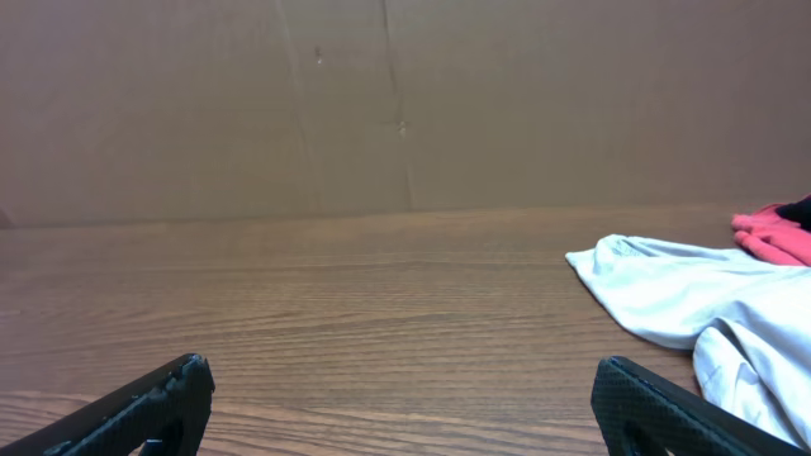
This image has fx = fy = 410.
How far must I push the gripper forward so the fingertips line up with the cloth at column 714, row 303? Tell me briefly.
21.6 centimetres more.
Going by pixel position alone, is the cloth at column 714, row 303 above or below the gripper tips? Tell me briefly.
The cloth at column 714, row 303 appears above the gripper tips in the picture.
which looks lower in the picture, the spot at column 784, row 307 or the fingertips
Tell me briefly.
The fingertips are lower in the picture.
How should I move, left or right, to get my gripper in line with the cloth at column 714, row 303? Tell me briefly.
right
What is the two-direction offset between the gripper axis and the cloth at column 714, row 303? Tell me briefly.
Move 26.2 centimetres right and 13.1 centimetres down.
